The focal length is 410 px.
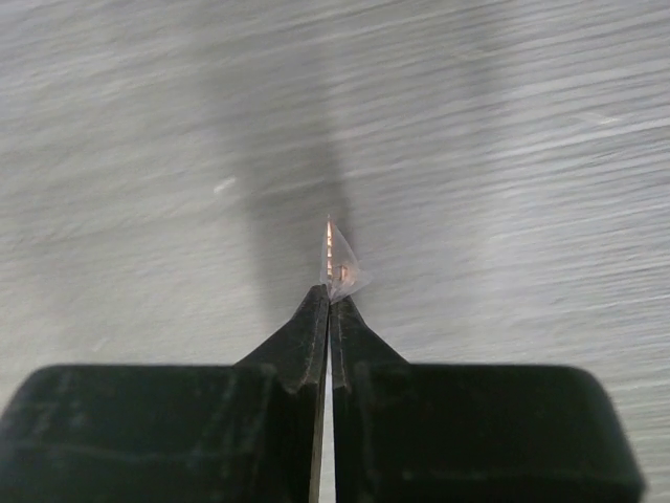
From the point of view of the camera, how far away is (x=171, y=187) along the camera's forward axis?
15.1 centimetres

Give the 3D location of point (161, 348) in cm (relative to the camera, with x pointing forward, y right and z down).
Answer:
(17.3, -7.4, 4.1)

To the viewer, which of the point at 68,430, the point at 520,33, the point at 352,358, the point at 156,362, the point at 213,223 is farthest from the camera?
the point at 156,362

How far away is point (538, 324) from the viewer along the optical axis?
0.16 meters

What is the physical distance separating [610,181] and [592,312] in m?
0.05

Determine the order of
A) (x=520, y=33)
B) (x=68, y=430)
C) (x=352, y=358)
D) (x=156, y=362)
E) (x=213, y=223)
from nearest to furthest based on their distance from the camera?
(x=68, y=430), (x=352, y=358), (x=520, y=33), (x=213, y=223), (x=156, y=362)

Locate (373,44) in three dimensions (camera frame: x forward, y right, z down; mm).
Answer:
(132, 12, -67)

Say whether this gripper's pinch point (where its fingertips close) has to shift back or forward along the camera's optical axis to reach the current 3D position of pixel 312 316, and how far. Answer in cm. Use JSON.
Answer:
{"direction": "back", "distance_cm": 3.6}

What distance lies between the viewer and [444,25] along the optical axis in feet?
0.42

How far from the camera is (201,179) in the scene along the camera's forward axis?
0.15 metres

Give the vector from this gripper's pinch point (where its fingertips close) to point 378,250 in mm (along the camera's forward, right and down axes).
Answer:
(5, 18, -18)

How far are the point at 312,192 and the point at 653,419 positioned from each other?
17.1 centimetres

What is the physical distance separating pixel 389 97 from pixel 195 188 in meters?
0.08

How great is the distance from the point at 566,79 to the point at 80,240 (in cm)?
18.5

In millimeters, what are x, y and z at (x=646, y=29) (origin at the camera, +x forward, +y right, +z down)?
(127, 97, -69)

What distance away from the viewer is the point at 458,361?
16.7cm

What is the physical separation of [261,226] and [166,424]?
0.411ft

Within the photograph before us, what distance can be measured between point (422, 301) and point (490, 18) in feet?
0.33

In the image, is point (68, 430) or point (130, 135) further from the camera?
point (130, 135)

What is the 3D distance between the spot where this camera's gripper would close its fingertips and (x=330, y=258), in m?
0.02

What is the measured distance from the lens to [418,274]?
156mm

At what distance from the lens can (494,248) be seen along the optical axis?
0.15 metres

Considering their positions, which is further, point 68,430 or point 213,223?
point 213,223

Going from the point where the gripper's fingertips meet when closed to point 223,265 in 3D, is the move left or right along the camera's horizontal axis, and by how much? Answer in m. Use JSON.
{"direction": "left", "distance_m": 0.041}

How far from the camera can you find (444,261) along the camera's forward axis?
0.15 metres

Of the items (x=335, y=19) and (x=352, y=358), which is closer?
(x=352, y=358)

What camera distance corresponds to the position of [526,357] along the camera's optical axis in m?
0.17
